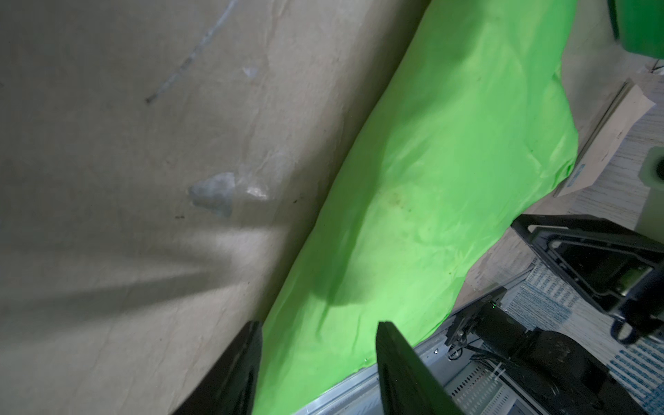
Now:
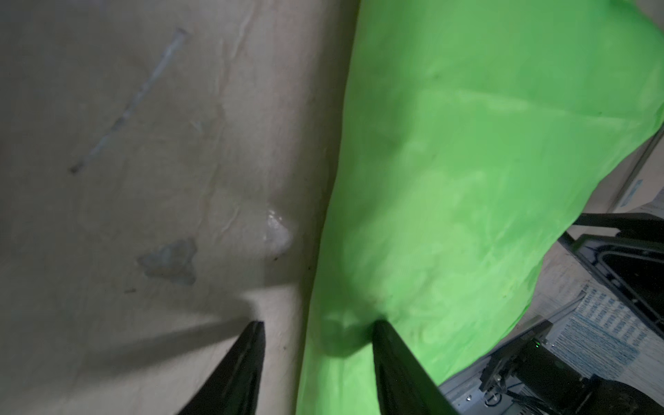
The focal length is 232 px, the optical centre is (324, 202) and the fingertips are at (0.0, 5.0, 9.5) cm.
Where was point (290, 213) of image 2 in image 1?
[310, 161]
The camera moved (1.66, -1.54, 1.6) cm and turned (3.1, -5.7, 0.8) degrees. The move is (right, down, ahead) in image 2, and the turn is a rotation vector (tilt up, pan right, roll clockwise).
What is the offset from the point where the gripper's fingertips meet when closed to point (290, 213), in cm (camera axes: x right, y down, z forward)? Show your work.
Match in image 1: (310, 161)
Lens distortion: small
Without the rotation = (310, 161) rotated by (-3.1, 5.7, -0.8) degrees = (333, 174)
Shift in x = 333 − 290 = 43 px
Pixels from centre = 333 − 324 = 9 px
Depth = (focal length × move right − pixels from centre × move ahead) / shift = (232 × 1.66 − 9 × 1.6) / 43 = (385.12 − 14.4) / 43 = 370.72 / 43 = 8.6 cm
Right of the camera = (x − centre x) × depth / focal length = (290 − 324) × 8.6 / 232 = -1.3 cm
Down from the camera = (y − centre y) × depth / focal length = (213 − 202) × 8.6 / 232 = 0.4 cm
Offset = (right, down, depth) − fingertips = (-1.3, 0.4, 8.6) − (0.0, 5.0, 9.5) = (-1.3, -4.6, -0.9) cm
Is that point where the fingertips would close? no
